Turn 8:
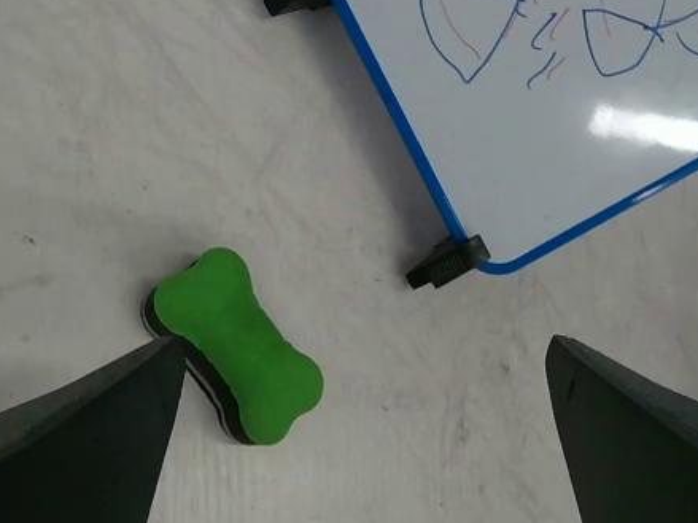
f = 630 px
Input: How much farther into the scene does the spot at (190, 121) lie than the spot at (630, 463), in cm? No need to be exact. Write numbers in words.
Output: Sixteen centimetres.
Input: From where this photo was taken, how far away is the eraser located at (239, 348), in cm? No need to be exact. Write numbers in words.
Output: Twenty-three centimetres.
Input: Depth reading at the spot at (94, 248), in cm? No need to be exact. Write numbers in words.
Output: Twenty-two centimetres.
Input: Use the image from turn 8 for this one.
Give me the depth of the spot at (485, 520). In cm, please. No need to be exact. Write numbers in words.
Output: Thirty centimetres.
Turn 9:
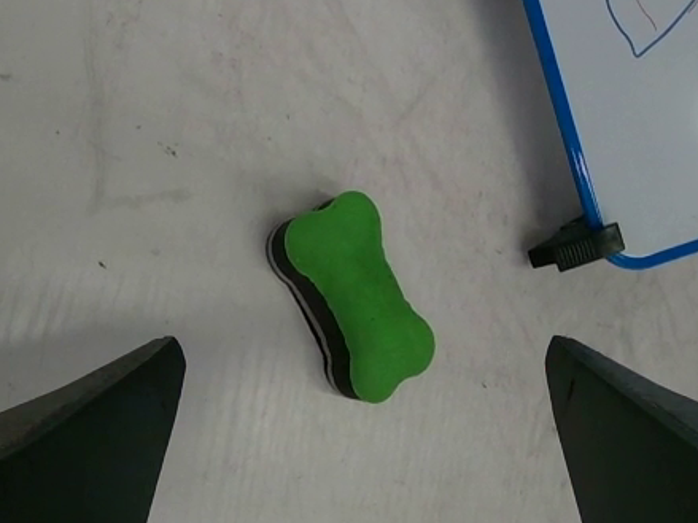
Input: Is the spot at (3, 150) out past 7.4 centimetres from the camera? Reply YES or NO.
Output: YES.
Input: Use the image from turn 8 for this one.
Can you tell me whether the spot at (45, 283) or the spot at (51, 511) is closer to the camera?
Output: The spot at (51, 511).
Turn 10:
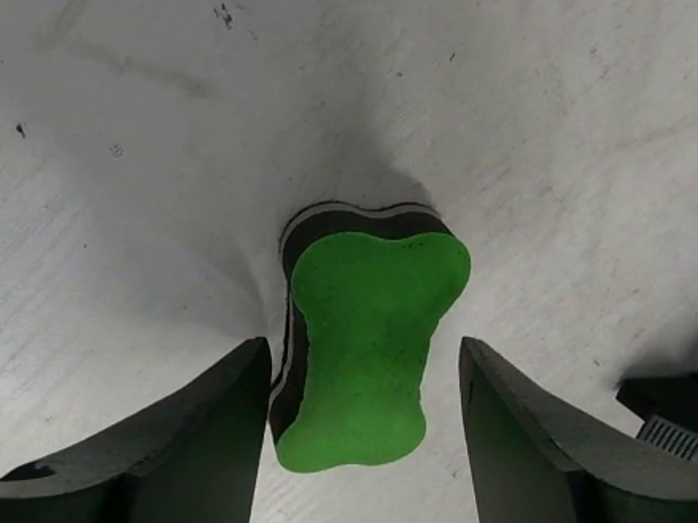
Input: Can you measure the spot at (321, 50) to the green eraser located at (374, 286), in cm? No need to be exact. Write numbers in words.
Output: Five centimetres.
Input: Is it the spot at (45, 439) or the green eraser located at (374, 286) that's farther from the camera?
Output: The spot at (45, 439).
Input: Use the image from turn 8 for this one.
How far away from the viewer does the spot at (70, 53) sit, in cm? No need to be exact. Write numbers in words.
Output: Twenty-four centimetres.
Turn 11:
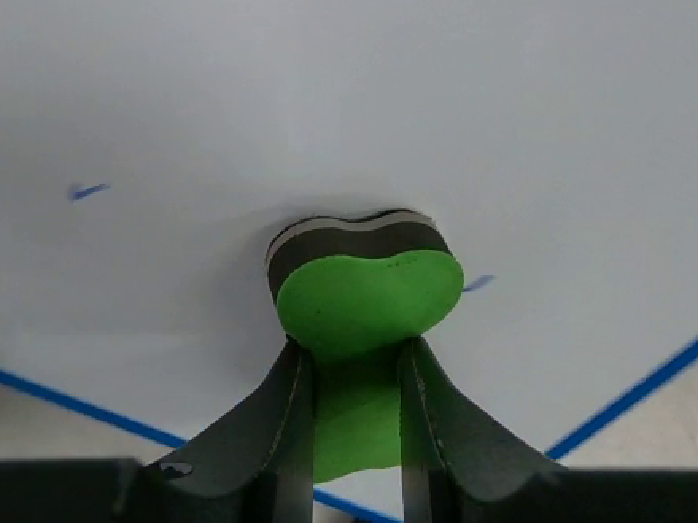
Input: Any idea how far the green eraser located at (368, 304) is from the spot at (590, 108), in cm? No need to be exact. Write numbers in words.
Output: Six centimetres.
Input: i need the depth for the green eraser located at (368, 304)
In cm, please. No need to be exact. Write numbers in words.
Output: Thirteen centimetres.
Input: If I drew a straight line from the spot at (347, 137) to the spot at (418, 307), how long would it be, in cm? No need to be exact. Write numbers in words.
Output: Four centimetres.
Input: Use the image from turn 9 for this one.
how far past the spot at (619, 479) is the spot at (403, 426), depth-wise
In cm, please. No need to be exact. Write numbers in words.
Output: Fourteen centimetres.
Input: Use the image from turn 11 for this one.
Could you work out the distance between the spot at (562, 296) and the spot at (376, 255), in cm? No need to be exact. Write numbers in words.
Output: Five centimetres.
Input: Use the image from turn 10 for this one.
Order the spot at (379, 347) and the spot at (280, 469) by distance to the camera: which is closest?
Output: The spot at (379, 347).
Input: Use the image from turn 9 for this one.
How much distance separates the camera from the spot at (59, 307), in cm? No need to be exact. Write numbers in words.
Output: Eighteen centimetres.
